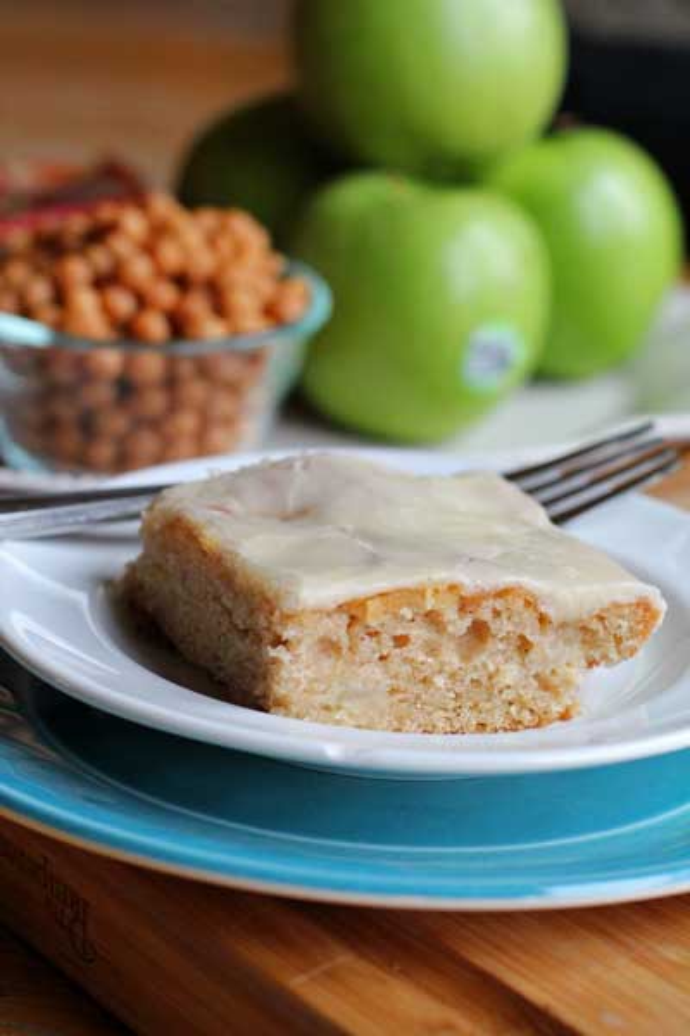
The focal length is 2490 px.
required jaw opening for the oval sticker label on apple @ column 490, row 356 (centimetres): 2.1
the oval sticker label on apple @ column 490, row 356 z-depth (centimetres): 71.0
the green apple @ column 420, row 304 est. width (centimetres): 7.2
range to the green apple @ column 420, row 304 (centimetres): 69.8
